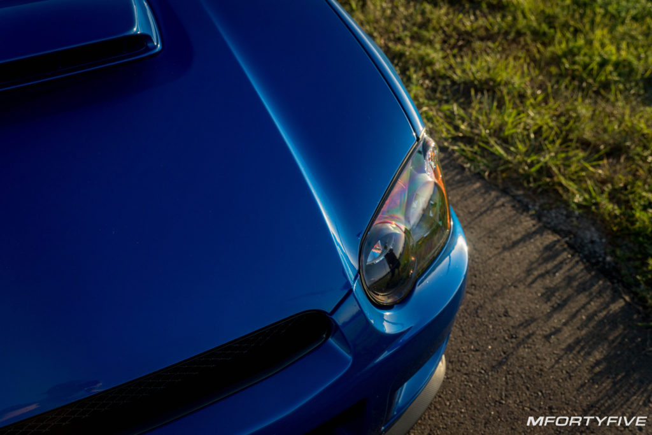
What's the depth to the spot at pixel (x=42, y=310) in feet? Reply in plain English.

It's about 5.1 feet away.

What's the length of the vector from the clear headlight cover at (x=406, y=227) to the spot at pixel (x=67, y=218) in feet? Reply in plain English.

It comes to 2.7 feet.

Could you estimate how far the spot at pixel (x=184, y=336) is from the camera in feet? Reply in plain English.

Roughly 5.1 feet.

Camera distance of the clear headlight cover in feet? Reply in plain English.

6.1 feet.

